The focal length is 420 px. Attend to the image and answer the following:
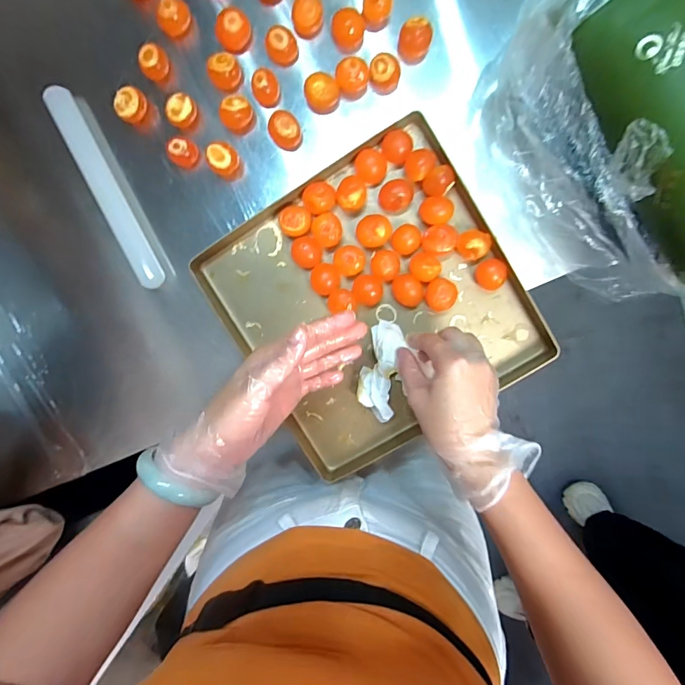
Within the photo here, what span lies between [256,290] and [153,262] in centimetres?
11.6

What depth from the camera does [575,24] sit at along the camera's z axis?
0.306 metres

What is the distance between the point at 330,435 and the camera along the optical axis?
0.469m

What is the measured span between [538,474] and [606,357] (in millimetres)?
423

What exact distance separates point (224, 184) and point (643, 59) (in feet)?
1.222

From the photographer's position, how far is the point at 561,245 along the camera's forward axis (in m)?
0.419

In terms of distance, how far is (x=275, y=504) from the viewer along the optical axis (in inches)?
17.82

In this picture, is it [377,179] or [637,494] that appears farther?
[637,494]

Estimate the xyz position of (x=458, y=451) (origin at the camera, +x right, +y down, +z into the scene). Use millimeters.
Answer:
(90, 84, 321)

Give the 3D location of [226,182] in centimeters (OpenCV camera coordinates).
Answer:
(-12.5, -17.2, 44.6)

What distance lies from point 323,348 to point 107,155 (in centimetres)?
33.6

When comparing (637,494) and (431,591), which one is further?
(637,494)

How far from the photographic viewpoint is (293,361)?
0.927 ft

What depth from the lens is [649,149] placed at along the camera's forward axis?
0.995 ft

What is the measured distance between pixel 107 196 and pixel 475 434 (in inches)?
17.08

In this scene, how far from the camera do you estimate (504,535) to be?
0.307 metres

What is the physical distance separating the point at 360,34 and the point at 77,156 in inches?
12.35

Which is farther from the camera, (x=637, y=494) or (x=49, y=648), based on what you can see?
(x=637, y=494)

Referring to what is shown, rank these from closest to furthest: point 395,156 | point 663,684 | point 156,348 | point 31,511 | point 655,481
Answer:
point 663,684, point 395,156, point 31,511, point 156,348, point 655,481

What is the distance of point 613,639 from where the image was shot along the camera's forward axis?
0.270m

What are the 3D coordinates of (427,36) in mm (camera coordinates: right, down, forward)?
(82, -294, 400)

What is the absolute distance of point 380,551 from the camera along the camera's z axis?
0.358m

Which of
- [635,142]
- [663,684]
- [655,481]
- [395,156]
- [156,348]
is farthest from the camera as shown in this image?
[655,481]
